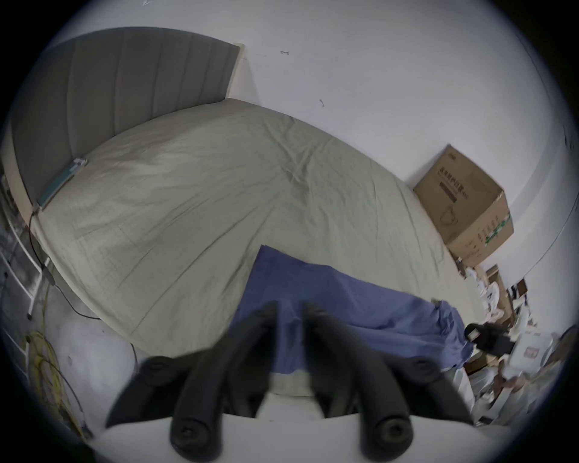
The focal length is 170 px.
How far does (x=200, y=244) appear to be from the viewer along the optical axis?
21.0 centimetres

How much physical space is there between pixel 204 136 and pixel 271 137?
9.24 inches

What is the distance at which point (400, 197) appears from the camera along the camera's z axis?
735 millimetres

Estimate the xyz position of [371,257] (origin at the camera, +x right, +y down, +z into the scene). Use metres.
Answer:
(0.175, 0.054, 0.338)

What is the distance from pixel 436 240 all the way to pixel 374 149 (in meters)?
0.70

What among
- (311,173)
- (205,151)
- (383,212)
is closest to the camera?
(205,151)

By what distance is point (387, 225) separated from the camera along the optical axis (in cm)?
46.3

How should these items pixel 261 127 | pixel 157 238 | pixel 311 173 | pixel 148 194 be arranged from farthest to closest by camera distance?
pixel 261 127
pixel 311 173
pixel 148 194
pixel 157 238

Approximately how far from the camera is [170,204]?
22.7 centimetres

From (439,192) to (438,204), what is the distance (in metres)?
0.09

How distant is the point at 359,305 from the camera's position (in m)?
0.24

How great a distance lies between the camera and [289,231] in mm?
290

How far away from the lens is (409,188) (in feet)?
3.46

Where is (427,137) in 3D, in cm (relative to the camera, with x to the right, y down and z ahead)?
(95.1, -66.1, 80.9)

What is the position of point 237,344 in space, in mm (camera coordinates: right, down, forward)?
(-23, 49, 62)

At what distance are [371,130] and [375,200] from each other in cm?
69.2

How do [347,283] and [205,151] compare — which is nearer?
[347,283]

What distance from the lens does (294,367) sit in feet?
0.50

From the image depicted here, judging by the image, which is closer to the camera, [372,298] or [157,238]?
[157,238]

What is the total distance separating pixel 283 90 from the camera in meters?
0.81

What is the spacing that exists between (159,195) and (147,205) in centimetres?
3.0

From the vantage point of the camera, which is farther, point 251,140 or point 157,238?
point 251,140

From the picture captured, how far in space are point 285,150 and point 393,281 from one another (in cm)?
47.5
